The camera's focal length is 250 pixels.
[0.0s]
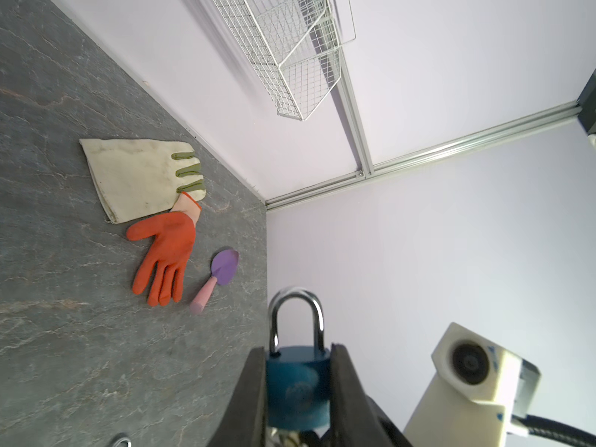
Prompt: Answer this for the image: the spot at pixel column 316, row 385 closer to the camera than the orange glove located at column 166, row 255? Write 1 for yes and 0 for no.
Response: 1

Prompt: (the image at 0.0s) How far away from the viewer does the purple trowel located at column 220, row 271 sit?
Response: It's about 23.6 inches away.

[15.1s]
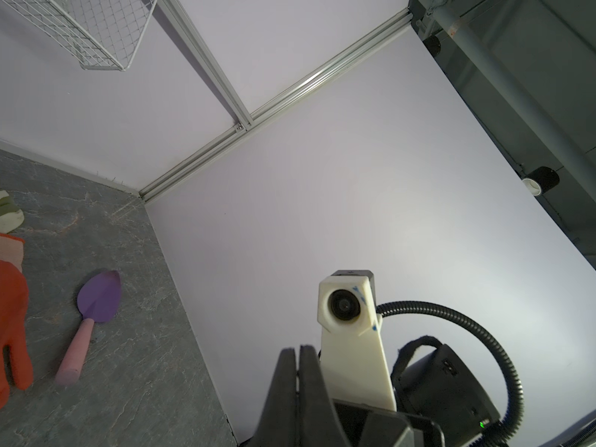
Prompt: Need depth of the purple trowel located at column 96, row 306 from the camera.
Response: The purple trowel located at column 96, row 306 sits about 17.3 inches away.

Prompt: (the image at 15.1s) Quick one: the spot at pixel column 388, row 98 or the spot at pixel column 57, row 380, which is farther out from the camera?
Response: The spot at pixel column 388, row 98, by depth.

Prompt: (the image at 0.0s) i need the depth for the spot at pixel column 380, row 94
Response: 24.2 inches, roughly.

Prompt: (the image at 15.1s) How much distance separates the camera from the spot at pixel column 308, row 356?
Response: The camera is 3.4 inches from the spot at pixel column 308, row 356.

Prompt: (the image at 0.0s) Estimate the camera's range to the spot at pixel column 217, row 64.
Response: I'd say 20.8 inches.

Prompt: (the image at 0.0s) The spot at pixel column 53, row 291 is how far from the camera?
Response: That's 12.1 inches.

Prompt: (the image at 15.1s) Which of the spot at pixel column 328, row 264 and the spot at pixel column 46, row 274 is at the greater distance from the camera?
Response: Farther: the spot at pixel column 328, row 264

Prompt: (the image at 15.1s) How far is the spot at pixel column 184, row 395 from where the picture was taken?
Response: I'd say 20.9 inches.

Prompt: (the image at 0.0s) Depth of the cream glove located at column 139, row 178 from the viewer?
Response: Close to 17.6 inches.

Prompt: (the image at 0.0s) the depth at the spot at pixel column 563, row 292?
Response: Roughly 23.3 inches.

